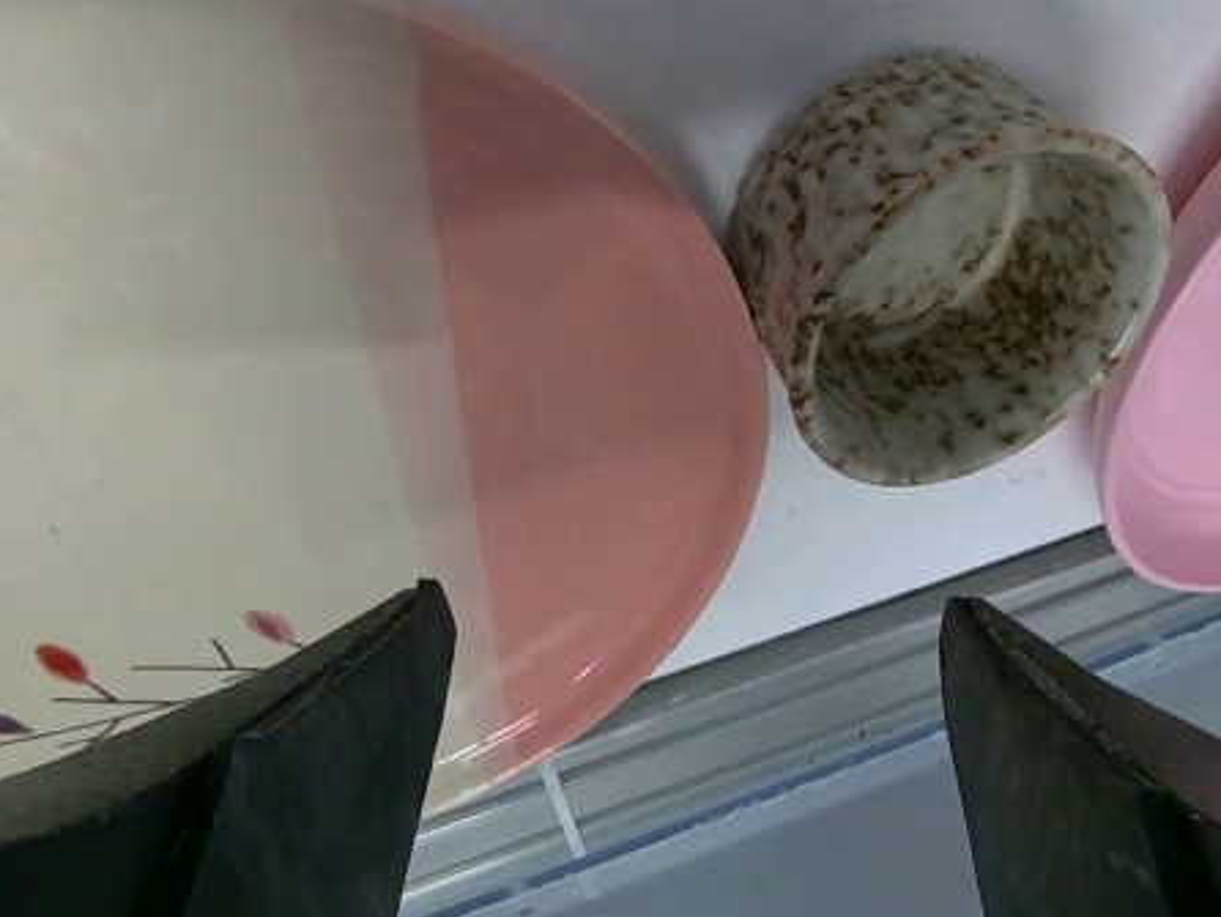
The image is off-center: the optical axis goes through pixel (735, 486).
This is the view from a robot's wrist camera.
Q1. Roughly where is the small greenish speckled cup relative to the camera, in inches? Use x right, y up, z backward for the axes and give x, y, z.
A1. (1.7, 1.8, -8.4)

